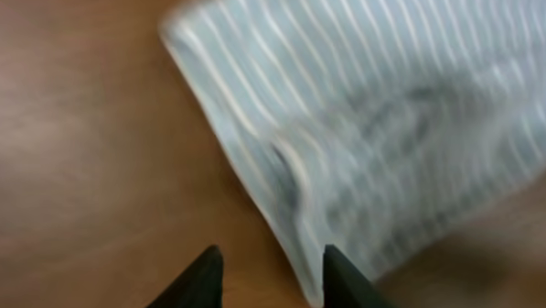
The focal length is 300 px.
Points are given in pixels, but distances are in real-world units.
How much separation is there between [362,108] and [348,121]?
0.036ft

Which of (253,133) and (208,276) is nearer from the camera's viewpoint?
(208,276)

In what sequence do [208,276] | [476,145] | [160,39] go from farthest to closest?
[476,145], [160,39], [208,276]

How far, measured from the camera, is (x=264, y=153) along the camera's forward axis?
16.2cm

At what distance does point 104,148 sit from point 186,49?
0.206 feet

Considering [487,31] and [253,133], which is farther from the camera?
[487,31]

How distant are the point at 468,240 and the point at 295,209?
13.0 cm

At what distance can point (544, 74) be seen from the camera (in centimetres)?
19.6

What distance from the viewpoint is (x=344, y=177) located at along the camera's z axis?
17.4cm

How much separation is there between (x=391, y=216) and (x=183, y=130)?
0.135 m

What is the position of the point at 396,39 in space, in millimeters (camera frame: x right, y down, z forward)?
(71, -65, 169)

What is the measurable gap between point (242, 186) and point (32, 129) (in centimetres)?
10.2

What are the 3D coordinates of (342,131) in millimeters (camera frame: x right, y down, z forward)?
(40, -13, 170)

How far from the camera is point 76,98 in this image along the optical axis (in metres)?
0.138

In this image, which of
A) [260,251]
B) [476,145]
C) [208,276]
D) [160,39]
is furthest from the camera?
[476,145]

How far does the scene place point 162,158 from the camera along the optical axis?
15.0 cm

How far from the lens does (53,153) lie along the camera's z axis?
0.139 metres

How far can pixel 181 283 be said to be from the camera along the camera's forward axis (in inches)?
2.68

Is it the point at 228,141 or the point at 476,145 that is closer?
the point at 228,141

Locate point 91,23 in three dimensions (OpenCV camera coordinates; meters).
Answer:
(-0.083, -0.060, 0.135)

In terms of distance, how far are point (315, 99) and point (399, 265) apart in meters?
0.122

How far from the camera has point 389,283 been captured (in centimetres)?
19.3

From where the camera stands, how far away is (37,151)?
13.8 centimetres
